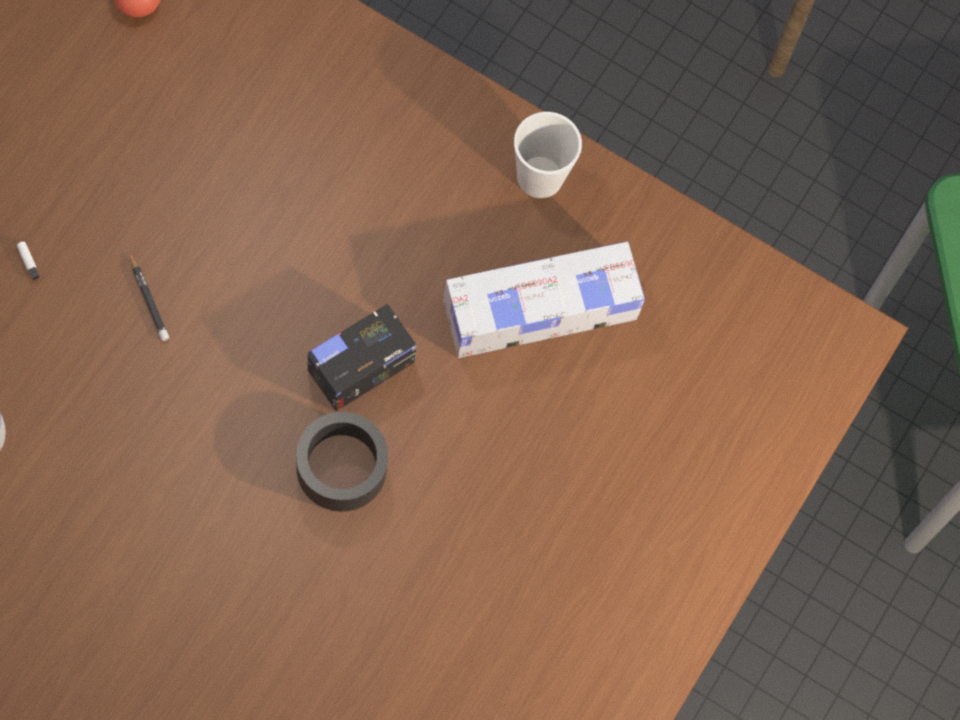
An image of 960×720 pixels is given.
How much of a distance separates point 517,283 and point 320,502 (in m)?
0.327

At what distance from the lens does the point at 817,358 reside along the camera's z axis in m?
2.710

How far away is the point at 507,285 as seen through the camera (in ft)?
8.664

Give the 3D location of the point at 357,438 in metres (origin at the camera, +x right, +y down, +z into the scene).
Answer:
(-0.136, 0.087, 2.637)

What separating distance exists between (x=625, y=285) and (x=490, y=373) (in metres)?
0.182

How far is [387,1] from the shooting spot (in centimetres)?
382.7

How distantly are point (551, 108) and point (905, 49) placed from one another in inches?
23.37

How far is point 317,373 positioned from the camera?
2620 millimetres

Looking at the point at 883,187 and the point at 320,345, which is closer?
the point at 320,345

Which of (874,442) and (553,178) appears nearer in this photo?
(553,178)

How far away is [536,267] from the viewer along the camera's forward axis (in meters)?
2.650

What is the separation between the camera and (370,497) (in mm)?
2599

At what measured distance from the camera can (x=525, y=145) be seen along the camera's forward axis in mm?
2725

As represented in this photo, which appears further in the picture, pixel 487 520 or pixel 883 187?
pixel 883 187

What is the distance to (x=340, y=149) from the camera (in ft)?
9.037

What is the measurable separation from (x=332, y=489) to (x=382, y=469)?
0.193 ft

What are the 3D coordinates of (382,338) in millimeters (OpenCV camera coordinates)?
(-107, -24, 2615)
